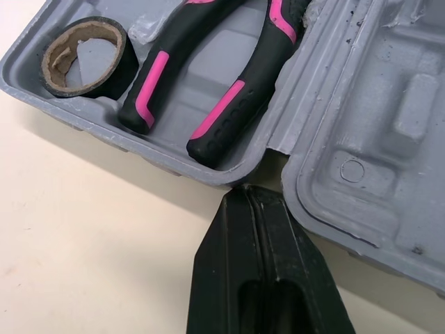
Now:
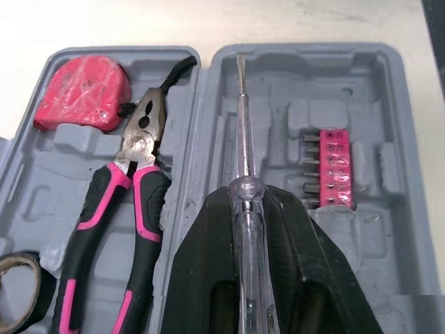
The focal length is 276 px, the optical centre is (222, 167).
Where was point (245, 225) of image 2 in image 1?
out of view
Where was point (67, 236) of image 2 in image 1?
[169, 9]
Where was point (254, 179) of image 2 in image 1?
out of view
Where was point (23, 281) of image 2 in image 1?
[101, 54]
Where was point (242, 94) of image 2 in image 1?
out of view
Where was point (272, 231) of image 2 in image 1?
on the gripper
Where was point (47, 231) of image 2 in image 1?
[142, 11]
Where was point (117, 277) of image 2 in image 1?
[218, 79]
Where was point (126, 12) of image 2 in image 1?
out of view
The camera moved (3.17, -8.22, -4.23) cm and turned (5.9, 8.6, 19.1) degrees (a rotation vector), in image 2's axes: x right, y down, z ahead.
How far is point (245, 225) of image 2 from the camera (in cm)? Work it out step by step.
In image 1: out of view, so can't triangulate
Estimated depth ≈ 8.9 cm
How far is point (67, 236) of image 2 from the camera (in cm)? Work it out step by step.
In image 1: (169, 9)
Lens distortion: small
Corrected for the turn = (169, 9) rotated by (-5.9, -8.6, -19.1) degrees = (84, 69)
Disparity in y = 69 - 236 = -167 px
Pixels from centre = 69 - 167 = -98 px
Depth = (focal length · move down - pixels from centre · move ahead) / disparity = (276 · (-8.22) - (-98) · (-4.23)) / (-167) = (-2268.72 - 414.54) / (-167) = -2683.26 / (-167) = 16.1 cm
